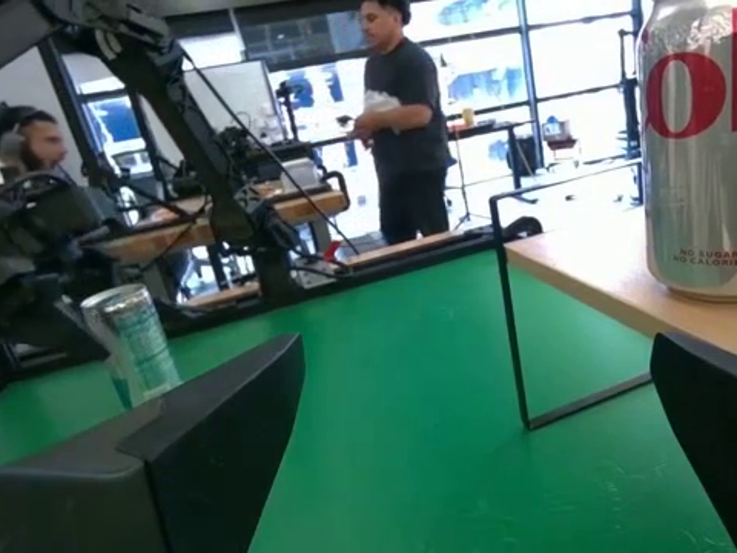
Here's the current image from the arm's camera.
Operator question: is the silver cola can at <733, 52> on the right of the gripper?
Yep.

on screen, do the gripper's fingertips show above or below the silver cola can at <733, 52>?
Below.

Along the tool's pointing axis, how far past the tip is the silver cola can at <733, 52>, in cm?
About 8.6 cm.

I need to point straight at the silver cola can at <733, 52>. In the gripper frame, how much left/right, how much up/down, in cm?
Right: 8.6 cm, up: 6.7 cm.

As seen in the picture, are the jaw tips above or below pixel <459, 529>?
Above.

